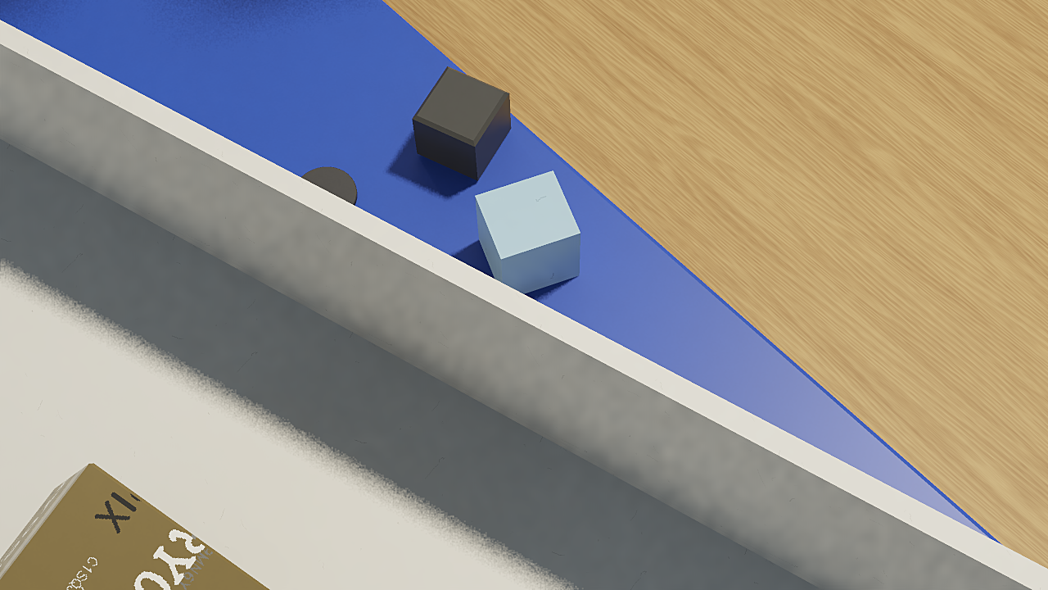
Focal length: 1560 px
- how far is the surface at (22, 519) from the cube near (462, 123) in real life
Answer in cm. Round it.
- ~18 cm
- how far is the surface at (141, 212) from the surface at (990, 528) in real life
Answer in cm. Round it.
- ~111 cm
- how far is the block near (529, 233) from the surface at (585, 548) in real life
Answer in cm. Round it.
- ~9 cm
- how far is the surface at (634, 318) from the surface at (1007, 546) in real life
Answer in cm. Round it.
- ~104 cm
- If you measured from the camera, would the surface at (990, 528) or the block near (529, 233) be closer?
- The block near (529, 233) is closer to the camera.
